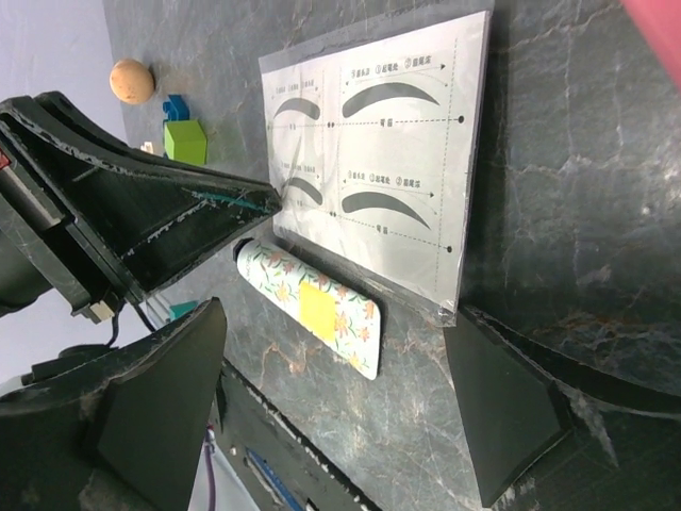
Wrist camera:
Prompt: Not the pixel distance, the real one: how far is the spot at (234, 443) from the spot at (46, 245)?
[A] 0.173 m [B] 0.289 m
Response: [B]

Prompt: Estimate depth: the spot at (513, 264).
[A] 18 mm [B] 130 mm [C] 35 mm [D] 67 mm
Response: [B]

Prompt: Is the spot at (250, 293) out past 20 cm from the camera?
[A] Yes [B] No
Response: [A]

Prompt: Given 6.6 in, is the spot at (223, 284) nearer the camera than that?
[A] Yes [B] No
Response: [B]

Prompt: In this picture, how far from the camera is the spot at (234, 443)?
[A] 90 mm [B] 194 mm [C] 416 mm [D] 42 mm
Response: [C]

